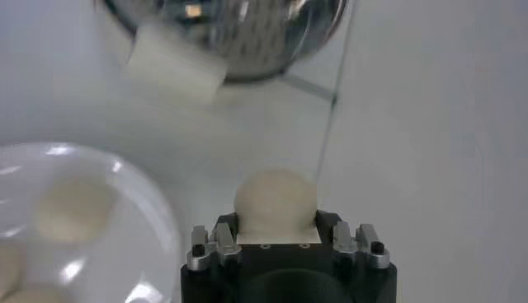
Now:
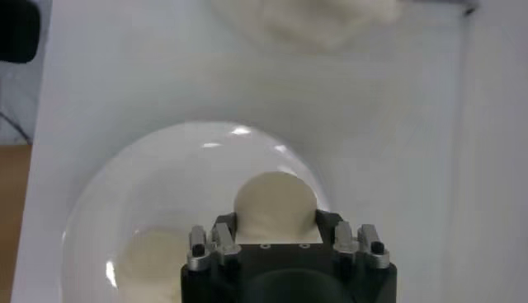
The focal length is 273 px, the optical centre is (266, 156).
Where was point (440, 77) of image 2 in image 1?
[309, 143]
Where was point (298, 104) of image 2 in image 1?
[176, 142]
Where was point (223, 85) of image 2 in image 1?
[105, 113]
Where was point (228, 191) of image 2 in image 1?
[86, 209]
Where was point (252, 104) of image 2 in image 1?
[130, 134]
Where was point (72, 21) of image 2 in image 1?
out of view
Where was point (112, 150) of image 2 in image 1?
out of view
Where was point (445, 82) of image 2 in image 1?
[312, 148]
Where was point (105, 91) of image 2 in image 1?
out of view
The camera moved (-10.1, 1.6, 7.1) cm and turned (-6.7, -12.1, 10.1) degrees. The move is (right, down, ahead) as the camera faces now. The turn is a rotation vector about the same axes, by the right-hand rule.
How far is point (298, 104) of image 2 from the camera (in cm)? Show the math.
Match in image 1: (176, 142)
Lens distortion: small
With the camera's turn undone = (176, 142) rotated by (6.7, 12.1, -10.1) degrees = (232, 122)
Parallax in x = 232 - 298 = -66 px
Pixels from centre = 232 - 266 = -34 px
Depth = (focal length * move right - pixels from centre * move ahead) / parallax = (273 * (-10.1) - (-34) * 7.1) / (-66) = (-2757.3 - (-241.4)) / (-66) = -2515.9 / (-66) = 38.1 cm
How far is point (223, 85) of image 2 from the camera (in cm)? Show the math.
Match in image 1: (105, 113)
Lens distortion: small
With the camera's turn undone = (105, 113) rotated by (6.7, 12.1, -10.1) degrees = (166, 108)
Parallax in x = 166 - 223 = -57 px
Pixels from centre = 166 - 266 = -100 px
Depth = (focal length * move right - pixels from centre * move ahead) / parallax = (273 * (-10.1) - (-100) * 7.1) / (-57) = (-2757.3 - (-710)) / (-57) = -2047.3 / (-57) = 35.9 cm
